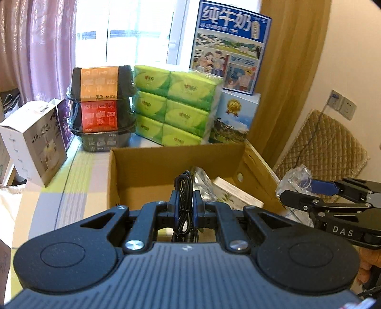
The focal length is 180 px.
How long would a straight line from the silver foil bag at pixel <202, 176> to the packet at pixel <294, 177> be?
9.3 inches

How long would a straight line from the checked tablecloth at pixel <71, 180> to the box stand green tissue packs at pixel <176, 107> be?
14.3 inches

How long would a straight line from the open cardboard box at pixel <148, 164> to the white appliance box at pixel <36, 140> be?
11.2 inches

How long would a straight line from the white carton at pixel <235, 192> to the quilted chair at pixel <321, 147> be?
26.2 inches

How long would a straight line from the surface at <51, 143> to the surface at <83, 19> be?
50.7 inches

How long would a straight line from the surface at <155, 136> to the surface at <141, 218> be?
20.2 inches

